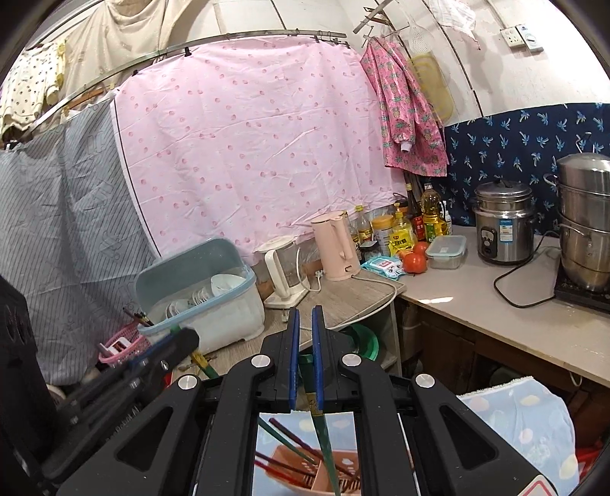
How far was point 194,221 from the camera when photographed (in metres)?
0.81

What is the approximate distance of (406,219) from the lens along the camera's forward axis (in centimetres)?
93.1

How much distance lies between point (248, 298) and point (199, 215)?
0.38 meters

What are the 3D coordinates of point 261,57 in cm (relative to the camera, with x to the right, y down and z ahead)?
(-19.9, -87.4, 74.6)

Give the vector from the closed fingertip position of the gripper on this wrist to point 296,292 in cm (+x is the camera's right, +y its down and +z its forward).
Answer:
(-4.1, 9.2, 72.4)

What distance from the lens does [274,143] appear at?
0.86m

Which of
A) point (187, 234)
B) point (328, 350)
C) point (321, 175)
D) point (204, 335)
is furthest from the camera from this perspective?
point (321, 175)

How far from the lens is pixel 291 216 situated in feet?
3.12

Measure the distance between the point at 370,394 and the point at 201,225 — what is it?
2.850 feet

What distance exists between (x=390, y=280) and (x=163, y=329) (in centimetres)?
74.3

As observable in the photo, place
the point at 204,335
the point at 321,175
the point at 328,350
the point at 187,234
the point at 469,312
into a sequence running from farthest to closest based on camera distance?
1. the point at 321,175
2. the point at 187,234
3. the point at 204,335
4. the point at 469,312
5. the point at 328,350

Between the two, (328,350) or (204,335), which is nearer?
(328,350)

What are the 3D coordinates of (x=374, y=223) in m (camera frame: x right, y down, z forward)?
(0.296, -0.150, 1.009)

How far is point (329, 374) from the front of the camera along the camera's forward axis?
75 millimetres

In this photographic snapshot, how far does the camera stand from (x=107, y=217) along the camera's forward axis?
64.1 centimetres

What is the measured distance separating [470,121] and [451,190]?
395 mm

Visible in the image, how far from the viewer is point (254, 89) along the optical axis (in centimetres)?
77.5

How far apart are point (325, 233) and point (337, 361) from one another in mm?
793

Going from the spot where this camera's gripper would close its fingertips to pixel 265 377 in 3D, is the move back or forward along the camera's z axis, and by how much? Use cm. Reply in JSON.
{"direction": "back", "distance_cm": 5.6}

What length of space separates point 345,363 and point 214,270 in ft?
2.66

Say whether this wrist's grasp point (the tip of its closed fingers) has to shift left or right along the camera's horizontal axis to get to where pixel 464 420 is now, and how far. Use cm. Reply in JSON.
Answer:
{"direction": "right", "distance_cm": 4.5}

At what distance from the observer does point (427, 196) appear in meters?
0.89

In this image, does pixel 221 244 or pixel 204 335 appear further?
pixel 221 244

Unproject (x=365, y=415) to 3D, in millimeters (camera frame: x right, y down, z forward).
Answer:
(16, 43, 53)

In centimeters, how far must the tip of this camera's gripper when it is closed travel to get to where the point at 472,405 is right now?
44.0

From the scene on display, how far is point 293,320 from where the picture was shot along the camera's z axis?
0.356 ft

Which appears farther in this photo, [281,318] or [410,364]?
[410,364]
